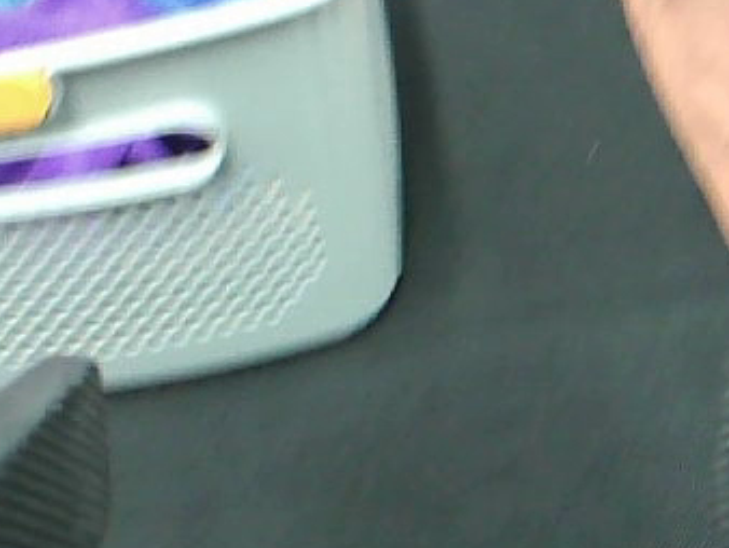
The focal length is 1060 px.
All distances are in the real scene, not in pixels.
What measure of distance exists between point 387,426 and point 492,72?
24.8cm

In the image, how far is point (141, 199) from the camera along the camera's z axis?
412 millimetres

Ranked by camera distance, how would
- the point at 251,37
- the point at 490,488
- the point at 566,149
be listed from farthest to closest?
the point at 566,149, the point at 490,488, the point at 251,37

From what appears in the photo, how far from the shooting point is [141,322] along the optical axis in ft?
1.515

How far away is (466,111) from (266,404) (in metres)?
0.215

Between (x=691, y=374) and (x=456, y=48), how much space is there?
0.267m

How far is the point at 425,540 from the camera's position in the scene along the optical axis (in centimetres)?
43.0

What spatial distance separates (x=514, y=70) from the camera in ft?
2.032

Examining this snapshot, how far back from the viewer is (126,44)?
35.3cm

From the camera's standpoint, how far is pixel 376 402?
1.560 feet

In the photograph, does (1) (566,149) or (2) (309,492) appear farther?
(1) (566,149)

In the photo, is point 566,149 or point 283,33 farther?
point 566,149

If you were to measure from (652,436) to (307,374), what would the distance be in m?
0.153

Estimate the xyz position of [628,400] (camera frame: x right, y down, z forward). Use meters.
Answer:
(0.113, 0.053, 0.459)

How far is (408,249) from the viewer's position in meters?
0.534

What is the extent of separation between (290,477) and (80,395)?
0.351m

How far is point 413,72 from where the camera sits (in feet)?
2.067

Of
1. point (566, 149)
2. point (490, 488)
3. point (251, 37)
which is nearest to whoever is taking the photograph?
point (251, 37)

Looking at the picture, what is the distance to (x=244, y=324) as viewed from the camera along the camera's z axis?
471 millimetres

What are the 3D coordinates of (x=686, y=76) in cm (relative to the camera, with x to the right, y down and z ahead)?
(18.5, -11.2, 59.5)

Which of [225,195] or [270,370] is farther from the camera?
[270,370]

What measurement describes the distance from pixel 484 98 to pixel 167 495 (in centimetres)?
28.3

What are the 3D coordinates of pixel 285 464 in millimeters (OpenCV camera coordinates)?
(-33, 79, 461)
